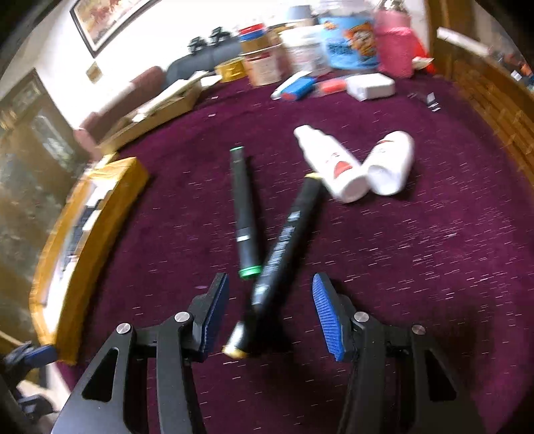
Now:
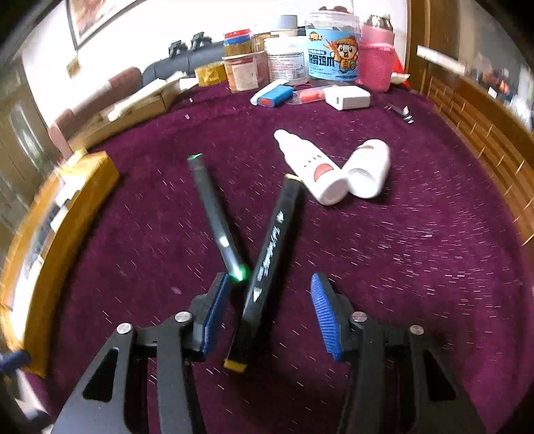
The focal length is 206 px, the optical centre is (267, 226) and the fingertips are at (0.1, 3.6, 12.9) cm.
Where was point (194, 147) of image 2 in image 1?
[219, 146]
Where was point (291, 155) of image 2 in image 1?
[312, 152]
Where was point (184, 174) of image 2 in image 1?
[210, 174]
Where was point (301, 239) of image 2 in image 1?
[319, 239]
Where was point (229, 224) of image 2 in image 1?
[251, 223]
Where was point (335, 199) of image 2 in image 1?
[355, 197]
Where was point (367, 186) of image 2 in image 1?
[387, 183]
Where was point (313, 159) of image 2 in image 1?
[333, 156]
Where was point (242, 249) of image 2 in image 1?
[260, 249]
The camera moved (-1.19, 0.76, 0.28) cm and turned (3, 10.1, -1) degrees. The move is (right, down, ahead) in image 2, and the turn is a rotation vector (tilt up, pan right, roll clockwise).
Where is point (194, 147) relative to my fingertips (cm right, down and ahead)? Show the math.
Match in image 1: (219, 146)
Lens distortion: too large to triangulate
Estimated depth ~ 23.9 cm
Right of the camera ~ -9.5 cm
Down from the camera ~ -10.1 cm
From the fingertips = (right, down, depth) - fingertips = (-9.5, -10.1, 23.9) - (0.1, 3.6, 12.9) = (-9.6, -13.7, 11.0) cm
Between the fingers? no
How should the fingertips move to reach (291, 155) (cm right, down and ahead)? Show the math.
Match in image 1: (312, 152)
Lens distortion: too large to triangulate
Estimated depth ~ 17.0 cm
Right of the camera ~ 2.1 cm
Down from the camera ~ -6.1 cm
From the fingertips = (right, down, depth) - fingertips = (2.1, -6.1, 17.0) - (0.1, 3.6, 12.9) = (2.0, -9.7, 4.1) cm
Between the fingers? no
